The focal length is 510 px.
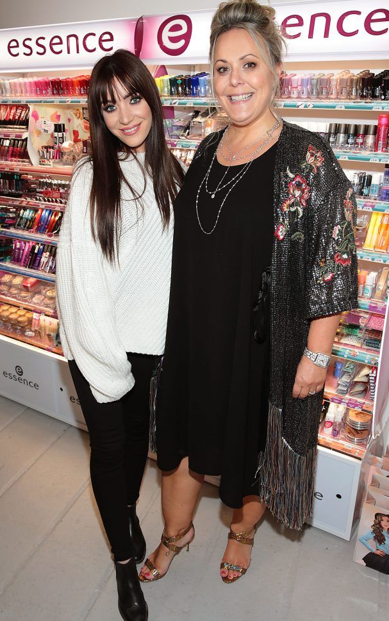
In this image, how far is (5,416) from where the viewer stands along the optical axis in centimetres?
309

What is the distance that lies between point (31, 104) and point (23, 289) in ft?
3.67

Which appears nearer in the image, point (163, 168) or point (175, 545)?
point (163, 168)

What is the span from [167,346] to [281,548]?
1.19 meters

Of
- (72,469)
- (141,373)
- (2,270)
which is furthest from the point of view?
(2,270)

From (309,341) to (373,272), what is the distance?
2.56 feet

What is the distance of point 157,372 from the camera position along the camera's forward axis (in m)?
1.83

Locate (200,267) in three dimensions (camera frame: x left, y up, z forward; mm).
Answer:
(-17, 127, 1516)

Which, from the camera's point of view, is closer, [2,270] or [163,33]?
[163,33]

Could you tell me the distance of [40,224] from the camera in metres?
2.95

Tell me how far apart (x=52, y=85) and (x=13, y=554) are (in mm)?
2228

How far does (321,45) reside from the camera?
68.0 inches

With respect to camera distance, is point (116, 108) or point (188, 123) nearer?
point (116, 108)

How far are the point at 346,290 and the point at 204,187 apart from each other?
51cm

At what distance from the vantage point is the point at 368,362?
2036 mm

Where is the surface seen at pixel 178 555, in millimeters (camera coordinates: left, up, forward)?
(70, -1060, 2215)

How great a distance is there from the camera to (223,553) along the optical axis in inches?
87.4

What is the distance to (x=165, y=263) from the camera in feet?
5.38

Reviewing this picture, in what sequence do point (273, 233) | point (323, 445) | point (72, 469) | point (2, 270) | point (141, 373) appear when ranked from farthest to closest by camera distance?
point (2, 270) → point (72, 469) → point (323, 445) → point (141, 373) → point (273, 233)

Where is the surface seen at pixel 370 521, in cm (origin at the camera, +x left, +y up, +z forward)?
(-71, -86, 208)

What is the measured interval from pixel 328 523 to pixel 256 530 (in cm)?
33

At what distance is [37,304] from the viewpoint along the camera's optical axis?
309cm

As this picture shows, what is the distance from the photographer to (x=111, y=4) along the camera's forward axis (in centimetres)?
294
